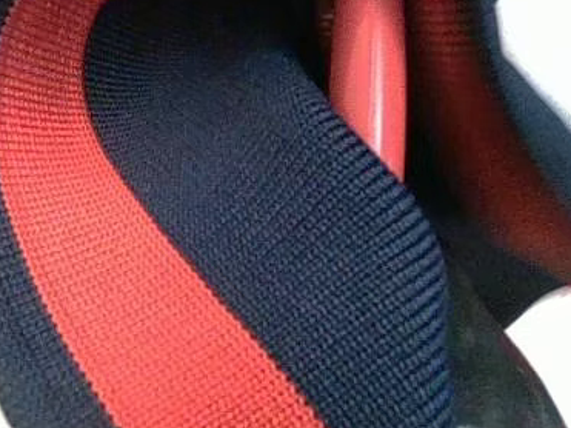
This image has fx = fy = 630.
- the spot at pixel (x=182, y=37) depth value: 80 millimetres.
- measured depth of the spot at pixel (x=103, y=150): 75 millimetres.
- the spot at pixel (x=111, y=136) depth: 76 millimetres.
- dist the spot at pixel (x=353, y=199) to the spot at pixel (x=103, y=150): 30 millimetres.
